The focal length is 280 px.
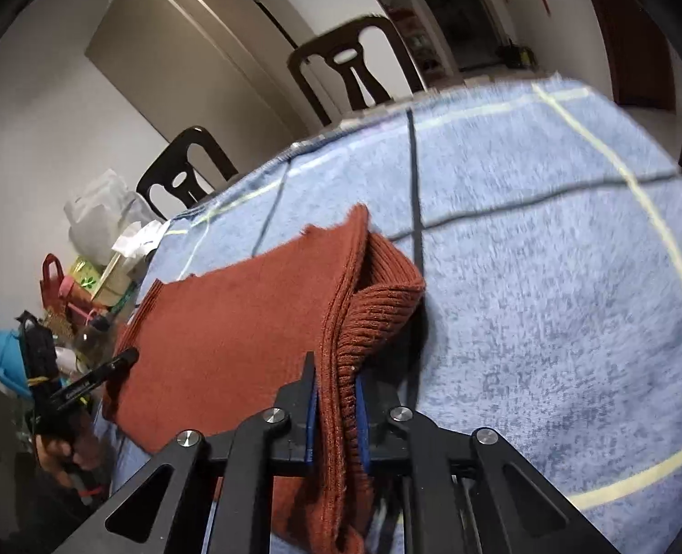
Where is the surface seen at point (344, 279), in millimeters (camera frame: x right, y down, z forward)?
(1, 1, 126)

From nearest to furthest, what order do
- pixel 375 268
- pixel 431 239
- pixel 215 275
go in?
pixel 375 268, pixel 431 239, pixel 215 275

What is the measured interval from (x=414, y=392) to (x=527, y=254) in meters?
0.091

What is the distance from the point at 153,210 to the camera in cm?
79.4

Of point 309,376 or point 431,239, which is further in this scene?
point 431,239

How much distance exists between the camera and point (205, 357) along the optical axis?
188 millimetres

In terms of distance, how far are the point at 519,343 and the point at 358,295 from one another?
0.076 meters

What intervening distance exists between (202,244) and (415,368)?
1.174ft

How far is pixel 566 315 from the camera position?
0.094 m

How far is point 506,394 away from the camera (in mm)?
93

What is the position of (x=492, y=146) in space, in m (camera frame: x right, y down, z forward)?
(0.121, -0.106, 0.183)

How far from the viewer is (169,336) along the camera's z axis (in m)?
0.240

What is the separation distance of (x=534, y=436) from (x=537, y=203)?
0.128 metres

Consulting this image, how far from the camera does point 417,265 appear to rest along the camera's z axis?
158 millimetres

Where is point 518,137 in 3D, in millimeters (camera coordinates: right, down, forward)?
(146, -116, 174)

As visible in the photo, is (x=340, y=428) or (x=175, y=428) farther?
(x=175, y=428)

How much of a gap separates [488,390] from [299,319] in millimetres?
111

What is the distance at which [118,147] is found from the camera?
2.683 feet

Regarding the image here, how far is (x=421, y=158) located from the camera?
219 mm

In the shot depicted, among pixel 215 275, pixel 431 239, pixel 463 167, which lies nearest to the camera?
pixel 431 239

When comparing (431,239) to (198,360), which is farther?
(198,360)

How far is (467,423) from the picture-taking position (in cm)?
9.5

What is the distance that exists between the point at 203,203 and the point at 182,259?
5.72 inches
